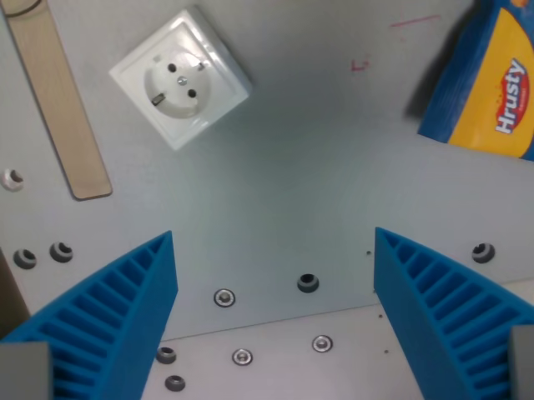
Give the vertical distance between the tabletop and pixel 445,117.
about 34 millimetres

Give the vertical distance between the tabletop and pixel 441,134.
about 37 millimetres

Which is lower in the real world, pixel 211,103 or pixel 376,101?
pixel 376,101

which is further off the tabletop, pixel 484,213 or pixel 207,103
pixel 207,103

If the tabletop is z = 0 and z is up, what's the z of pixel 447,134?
about 36 millimetres

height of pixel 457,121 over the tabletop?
about 35 millimetres

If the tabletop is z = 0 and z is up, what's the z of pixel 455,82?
about 30 millimetres

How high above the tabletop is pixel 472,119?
about 35 millimetres

